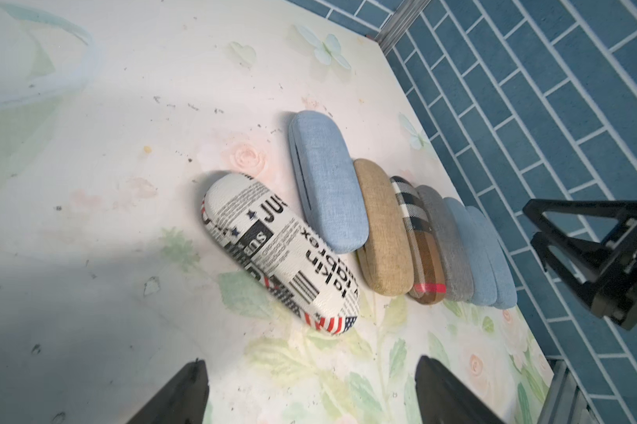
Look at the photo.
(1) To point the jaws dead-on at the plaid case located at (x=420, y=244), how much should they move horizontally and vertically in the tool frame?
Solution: right 12.9 centimeters and down 8.1 centimeters
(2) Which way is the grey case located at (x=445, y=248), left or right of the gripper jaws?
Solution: right
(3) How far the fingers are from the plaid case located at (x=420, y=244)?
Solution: 25.1 centimeters
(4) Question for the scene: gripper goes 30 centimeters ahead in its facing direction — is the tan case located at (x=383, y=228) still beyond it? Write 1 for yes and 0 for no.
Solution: 0
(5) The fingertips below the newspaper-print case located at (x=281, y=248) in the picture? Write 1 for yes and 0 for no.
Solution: 1
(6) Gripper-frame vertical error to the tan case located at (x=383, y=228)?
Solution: down 5.3 centimeters
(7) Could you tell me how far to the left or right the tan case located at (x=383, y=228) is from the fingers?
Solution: right 7.8 centimeters
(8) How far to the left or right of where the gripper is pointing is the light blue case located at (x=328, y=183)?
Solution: right 1.7 centimeters
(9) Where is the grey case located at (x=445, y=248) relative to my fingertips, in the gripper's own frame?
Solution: right 17.7 centimeters, down 10.4 centimeters and forward 22.6 centimeters
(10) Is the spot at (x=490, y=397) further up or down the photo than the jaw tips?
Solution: down
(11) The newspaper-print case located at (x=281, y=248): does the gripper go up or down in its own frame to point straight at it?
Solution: down
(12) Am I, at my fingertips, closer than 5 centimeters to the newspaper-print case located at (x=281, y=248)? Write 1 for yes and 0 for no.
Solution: 0
